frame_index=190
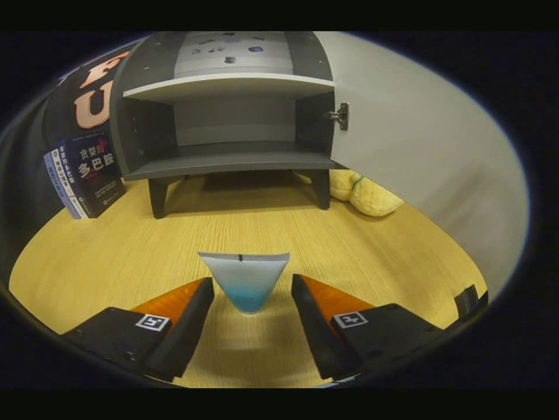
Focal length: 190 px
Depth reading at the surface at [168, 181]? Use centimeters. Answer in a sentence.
The surface at [168, 181] has a depth from the camera of 31.2 cm.
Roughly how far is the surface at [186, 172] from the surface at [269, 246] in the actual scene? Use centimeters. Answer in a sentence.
Taking depth into account, the surface at [186, 172] and the surface at [269, 246] are 17.8 cm apart.
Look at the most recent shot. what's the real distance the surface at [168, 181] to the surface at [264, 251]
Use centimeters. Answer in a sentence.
The distance of the surface at [168, 181] from the surface at [264, 251] is about 23.3 cm.
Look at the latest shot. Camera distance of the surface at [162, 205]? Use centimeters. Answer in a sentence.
Measured from the camera, the surface at [162, 205] is 30.5 cm away.
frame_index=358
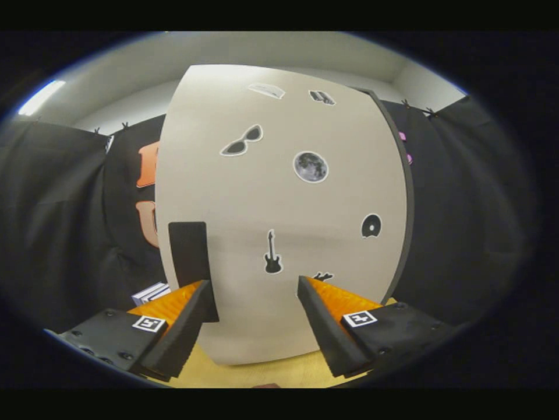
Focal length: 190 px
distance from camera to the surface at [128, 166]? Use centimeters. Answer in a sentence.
From the lens, the surface at [128, 166] is about 84.4 cm away.
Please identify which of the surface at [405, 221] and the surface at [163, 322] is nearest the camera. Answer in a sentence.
Of the surface at [405, 221] and the surface at [163, 322], nearest the camera position is the surface at [163, 322].
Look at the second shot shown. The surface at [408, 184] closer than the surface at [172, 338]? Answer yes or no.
No.
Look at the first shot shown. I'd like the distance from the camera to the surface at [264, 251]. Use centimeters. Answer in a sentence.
The camera sees the surface at [264, 251] at a depth of 25.9 cm.
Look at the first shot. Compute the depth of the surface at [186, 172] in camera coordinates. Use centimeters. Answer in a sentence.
From the look of it, the surface at [186, 172] is 25.7 cm from the camera.
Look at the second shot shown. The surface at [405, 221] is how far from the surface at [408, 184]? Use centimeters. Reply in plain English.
Straight-line distance, the surface at [408, 184] to the surface at [405, 221]: 7.8 cm.
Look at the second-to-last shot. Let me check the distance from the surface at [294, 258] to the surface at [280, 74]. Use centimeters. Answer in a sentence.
Measured in 3D, the distance from the surface at [294, 258] to the surface at [280, 74] is 31.4 cm.
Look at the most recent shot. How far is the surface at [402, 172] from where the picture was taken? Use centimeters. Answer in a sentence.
The estimated depth of the surface at [402, 172] from the camera is 29.0 cm.
